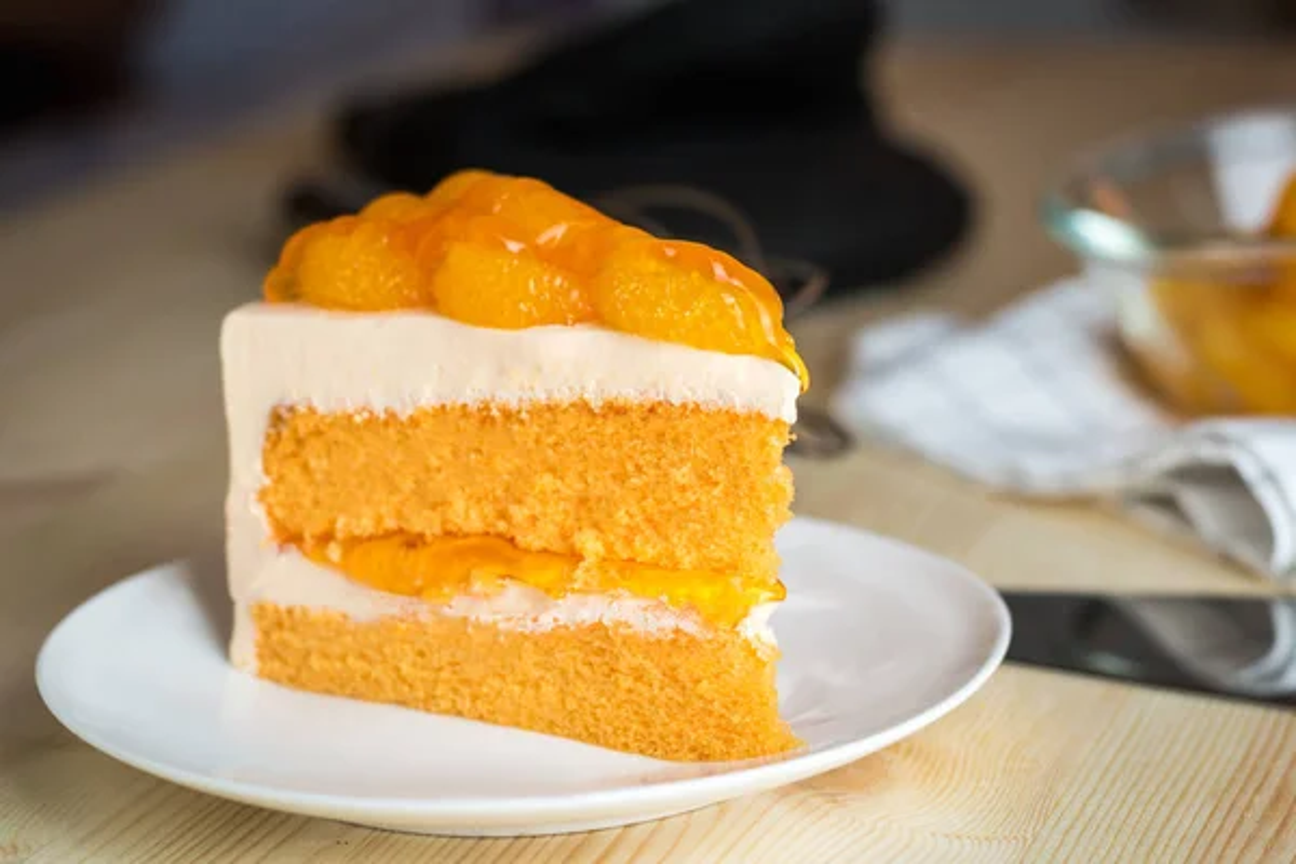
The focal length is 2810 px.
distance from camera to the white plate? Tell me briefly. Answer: The white plate sits 50.4 cm from the camera.
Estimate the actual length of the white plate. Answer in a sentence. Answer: The true length of the white plate, not its pixel size, is 17.1 cm.
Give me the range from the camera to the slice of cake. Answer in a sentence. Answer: The distance from the camera to the slice of cake comes out to 52.7 cm.
